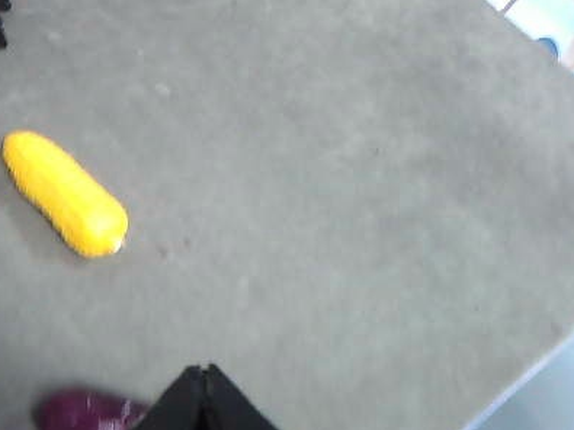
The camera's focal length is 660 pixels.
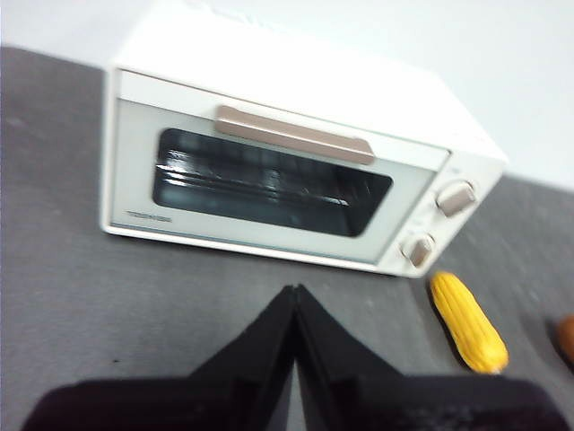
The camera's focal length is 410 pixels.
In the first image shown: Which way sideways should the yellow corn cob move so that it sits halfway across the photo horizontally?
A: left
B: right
B
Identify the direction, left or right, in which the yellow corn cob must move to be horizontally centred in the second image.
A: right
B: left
B
